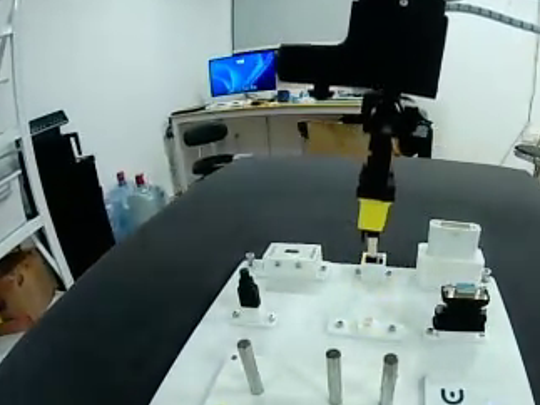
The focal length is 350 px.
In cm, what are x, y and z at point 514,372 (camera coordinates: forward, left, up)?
(17.4, -16.2, -11.0)

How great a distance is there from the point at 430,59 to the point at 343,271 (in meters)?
0.205

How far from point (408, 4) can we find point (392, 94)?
0.219ft

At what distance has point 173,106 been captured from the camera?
9.035ft

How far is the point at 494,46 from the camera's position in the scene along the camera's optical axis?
231.5 cm

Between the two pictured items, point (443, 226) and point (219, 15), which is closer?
point (443, 226)

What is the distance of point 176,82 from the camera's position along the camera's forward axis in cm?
274.4

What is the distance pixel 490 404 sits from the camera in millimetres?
156

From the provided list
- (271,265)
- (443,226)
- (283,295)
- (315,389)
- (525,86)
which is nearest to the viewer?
(315,389)

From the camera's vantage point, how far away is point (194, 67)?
2.926m

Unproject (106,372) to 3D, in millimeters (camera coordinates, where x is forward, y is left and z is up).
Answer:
(243, 142, -125)

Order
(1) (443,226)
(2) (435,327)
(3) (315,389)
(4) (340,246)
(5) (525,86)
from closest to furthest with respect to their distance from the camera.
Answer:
(3) (315,389) → (2) (435,327) → (1) (443,226) → (4) (340,246) → (5) (525,86)

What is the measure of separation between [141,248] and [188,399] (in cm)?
28.5

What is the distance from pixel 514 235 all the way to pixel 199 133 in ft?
6.771

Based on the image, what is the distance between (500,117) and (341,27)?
5.272 ft

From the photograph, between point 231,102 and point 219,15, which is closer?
point 231,102

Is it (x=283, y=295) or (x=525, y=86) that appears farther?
(x=525, y=86)

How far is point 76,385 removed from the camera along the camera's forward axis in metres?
0.230

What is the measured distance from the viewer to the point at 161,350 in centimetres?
26.0

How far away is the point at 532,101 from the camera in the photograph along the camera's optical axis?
7.385 ft

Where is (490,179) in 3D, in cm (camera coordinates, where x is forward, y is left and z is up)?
(59.5, -42.2, 6.4)

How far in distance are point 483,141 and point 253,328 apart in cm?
299.1

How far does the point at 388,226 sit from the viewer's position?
1.375 ft
